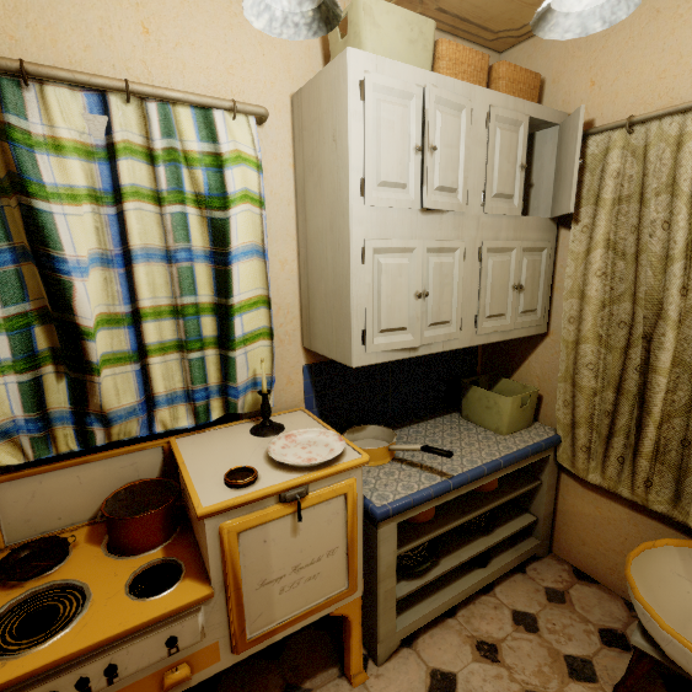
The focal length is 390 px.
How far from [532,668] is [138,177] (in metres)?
2.59

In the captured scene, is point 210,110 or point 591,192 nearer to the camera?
point 210,110

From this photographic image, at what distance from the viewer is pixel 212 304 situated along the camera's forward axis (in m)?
1.67

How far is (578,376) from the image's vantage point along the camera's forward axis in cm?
201

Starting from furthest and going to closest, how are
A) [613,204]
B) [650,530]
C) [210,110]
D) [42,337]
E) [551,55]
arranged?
[551,55], [650,530], [613,204], [210,110], [42,337]

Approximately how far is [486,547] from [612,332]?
128cm

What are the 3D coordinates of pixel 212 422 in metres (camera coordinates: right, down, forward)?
(-0.62, 0.36, 1.84)

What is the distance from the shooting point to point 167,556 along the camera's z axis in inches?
54.5

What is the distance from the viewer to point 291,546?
1.37 m

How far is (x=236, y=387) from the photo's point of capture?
5.62 feet

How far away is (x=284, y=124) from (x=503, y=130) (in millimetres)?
967

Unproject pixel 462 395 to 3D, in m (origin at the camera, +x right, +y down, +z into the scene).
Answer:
(0.71, 0.30, 2.38)

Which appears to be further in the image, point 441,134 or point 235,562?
point 441,134

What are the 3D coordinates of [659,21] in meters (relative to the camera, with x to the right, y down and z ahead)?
(1.32, -1.37, 1.65)

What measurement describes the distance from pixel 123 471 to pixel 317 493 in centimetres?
83

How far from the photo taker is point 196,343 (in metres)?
1.62

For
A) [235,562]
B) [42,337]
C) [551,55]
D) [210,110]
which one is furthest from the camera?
[551,55]

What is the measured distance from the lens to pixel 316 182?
64.1 inches

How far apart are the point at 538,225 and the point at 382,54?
1.10m

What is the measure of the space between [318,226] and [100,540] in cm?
148

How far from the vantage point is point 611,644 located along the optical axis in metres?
1.82

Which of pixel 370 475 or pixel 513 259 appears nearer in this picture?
pixel 370 475

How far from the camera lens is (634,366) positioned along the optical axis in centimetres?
183
